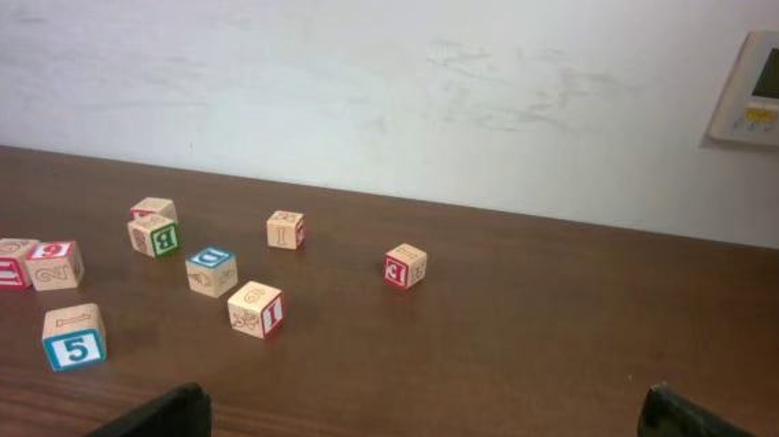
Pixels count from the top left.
[INFO] the red-edged block @ (10, 281) horizontal side vs hand: Left.
